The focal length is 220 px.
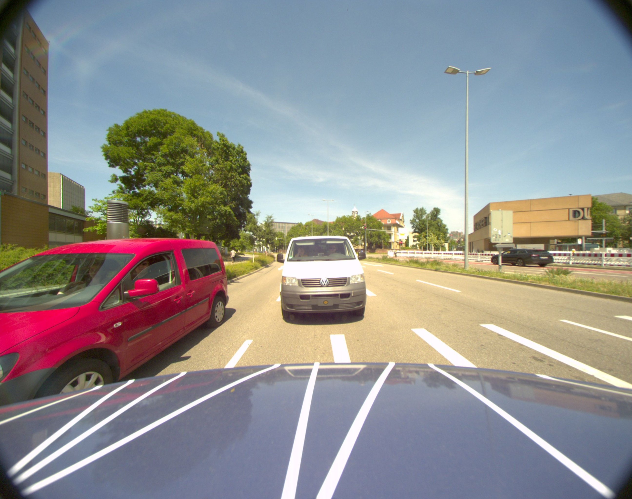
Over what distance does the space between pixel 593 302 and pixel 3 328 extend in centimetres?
1124

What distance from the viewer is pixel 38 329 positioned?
6.44ft

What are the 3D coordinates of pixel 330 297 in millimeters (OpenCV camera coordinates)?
(250, 901, 4360)

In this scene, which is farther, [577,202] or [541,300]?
[577,202]

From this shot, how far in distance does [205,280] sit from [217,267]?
25.9 inches

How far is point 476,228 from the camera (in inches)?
1534

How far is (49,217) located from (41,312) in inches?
928

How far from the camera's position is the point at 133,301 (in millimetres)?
2417

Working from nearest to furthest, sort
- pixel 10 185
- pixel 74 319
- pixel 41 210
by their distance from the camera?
pixel 74 319
pixel 41 210
pixel 10 185

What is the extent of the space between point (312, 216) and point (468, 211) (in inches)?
2239

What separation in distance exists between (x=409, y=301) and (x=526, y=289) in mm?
4980

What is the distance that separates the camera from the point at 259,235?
801 inches

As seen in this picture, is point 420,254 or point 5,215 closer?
point 5,215

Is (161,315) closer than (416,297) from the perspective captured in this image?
Yes

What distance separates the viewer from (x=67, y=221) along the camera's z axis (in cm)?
2006

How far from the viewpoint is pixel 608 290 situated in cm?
733

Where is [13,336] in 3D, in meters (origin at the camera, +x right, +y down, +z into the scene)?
(-2.55, 0.71, 1.86)

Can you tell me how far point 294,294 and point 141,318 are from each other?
8.50 ft

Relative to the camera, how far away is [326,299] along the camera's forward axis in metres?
4.26

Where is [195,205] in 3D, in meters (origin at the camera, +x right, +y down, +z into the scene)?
(-4.74, -1.82, 8.64)

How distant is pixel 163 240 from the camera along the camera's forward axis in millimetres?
34529

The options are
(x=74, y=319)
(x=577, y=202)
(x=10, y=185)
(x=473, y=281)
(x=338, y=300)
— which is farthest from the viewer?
(x=10, y=185)

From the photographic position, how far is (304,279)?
180 inches
